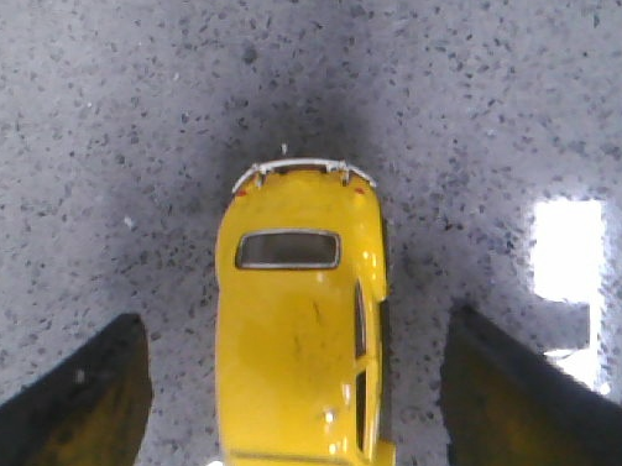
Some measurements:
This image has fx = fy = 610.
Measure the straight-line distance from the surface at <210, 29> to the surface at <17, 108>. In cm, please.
It's about 6.6 cm.
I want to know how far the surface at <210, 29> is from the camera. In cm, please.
17.4 cm from the camera.
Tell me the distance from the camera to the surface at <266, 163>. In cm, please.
The depth is 16.1 cm.
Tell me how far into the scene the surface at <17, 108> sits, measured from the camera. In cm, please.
Approximately 18.5 cm.
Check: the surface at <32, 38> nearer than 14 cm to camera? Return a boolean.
False
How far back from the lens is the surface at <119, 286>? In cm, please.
The depth is 18.2 cm.
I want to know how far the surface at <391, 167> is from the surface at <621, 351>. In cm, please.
It's about 7.4 cm.
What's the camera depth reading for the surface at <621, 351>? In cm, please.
Roughly 15.9 cm.
